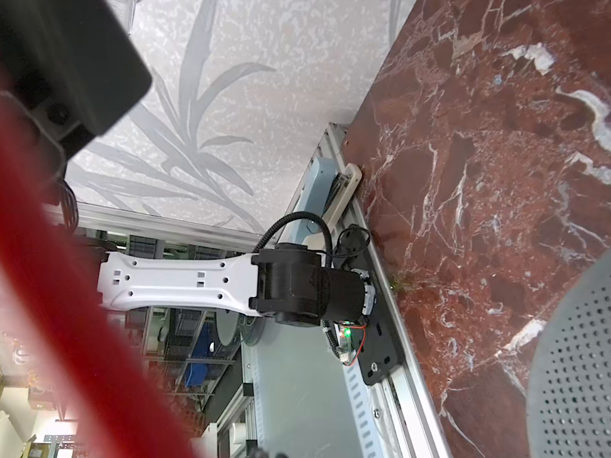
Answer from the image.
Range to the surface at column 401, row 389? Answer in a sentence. The surface at column 401, row 389 sits about 39.3 cm away.
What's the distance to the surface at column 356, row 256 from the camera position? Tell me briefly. Roughly 50.0 cm from the viewpoint.
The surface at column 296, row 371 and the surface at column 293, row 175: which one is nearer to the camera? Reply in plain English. The surface at column 296, row 371, by the look of it.
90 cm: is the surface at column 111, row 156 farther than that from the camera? no
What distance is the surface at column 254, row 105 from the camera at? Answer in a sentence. The surface at column 254, row 105 sits about 62.6 cm away.
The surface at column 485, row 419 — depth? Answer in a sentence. I'd estimate 30.3 cm.
